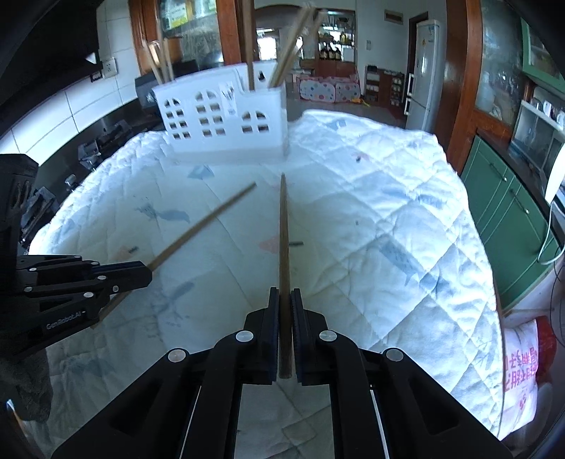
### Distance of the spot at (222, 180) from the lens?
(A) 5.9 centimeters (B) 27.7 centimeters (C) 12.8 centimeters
(B) 27.7 centimeters

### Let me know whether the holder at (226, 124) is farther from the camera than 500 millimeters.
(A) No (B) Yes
(A) No

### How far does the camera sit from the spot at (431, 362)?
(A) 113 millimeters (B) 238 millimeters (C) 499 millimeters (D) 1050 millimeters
(A) 113 millimeters

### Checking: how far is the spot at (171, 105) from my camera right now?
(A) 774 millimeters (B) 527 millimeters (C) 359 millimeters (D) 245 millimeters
(D) 245 millimeters

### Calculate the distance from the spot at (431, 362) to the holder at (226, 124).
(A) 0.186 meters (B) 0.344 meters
(B) 0.344 meters

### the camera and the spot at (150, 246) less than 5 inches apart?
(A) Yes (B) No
(B) No

